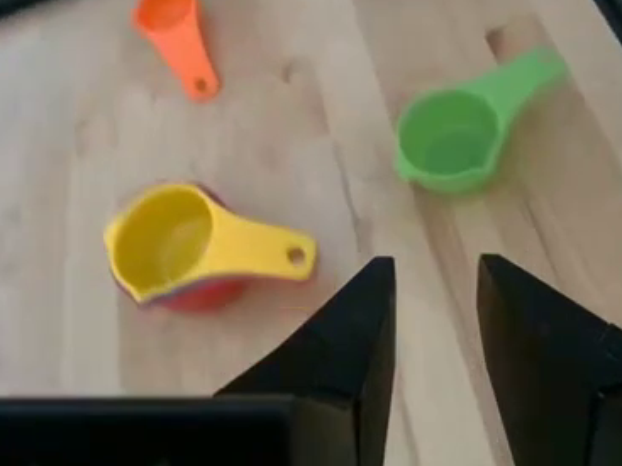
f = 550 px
the green measuring cup from gripper fingertips: 29.5 centimetres
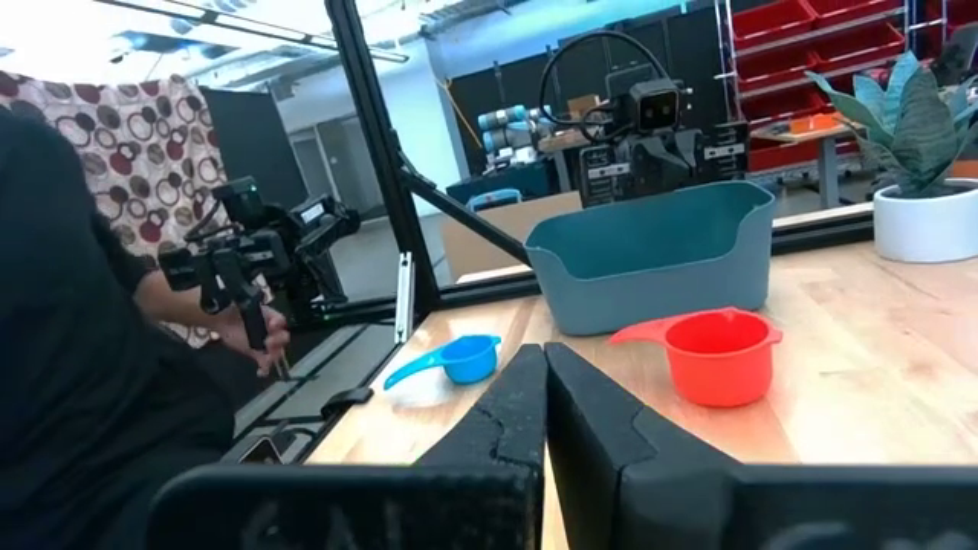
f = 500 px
the red cup from gripper fingertips: 38.4 centimetres
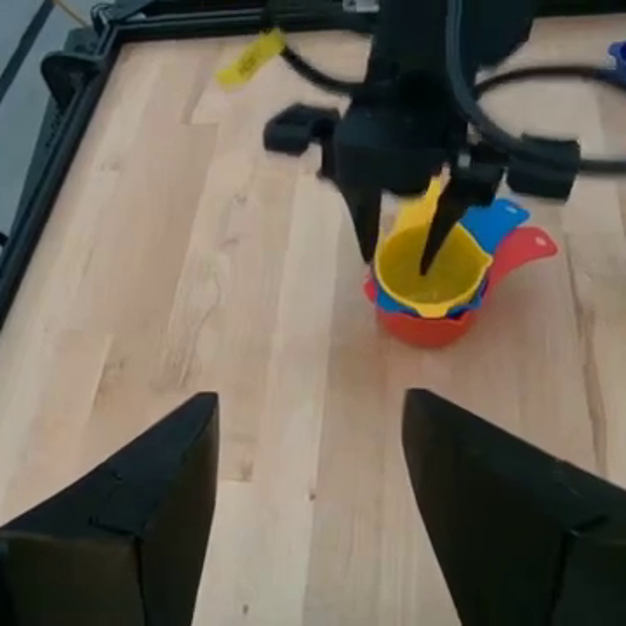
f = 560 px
the yellow cup from gripper fingertips: 34.3 centimetres
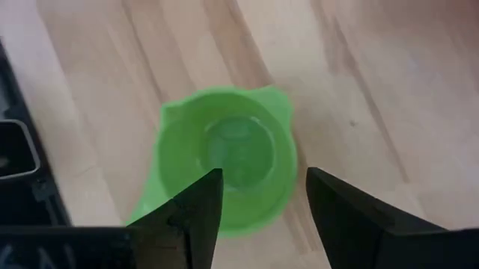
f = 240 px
the green cup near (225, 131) from gripper fingertips: 4.8 centimetres
